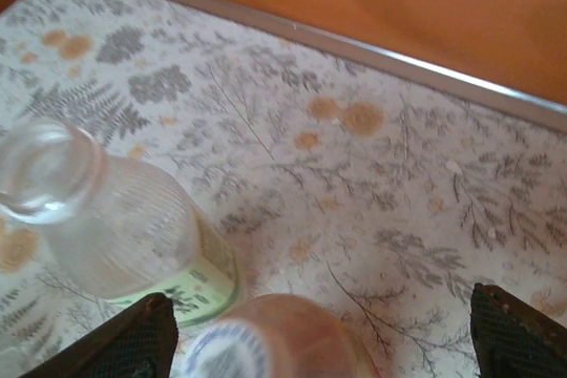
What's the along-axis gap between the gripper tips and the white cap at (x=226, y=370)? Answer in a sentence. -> Projected onto the approach axis, the distance from the fingertips to the white cap at (x=226, y=370) comes to 0.007 meters.
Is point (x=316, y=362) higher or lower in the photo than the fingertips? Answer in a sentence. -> Point (x=316, y=362) is lower in the photo.
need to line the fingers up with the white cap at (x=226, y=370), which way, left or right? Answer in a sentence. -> To center on the white cap at (x=226, y=370), the arm must translate left.
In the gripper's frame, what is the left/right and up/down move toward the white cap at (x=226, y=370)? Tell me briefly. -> Shift 0.027 meters to the left and 0.031 meters down.
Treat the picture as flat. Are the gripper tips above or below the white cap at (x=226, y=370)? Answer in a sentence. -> The gripper tips appear above the white cap at (x=226, y=370) in the picture.
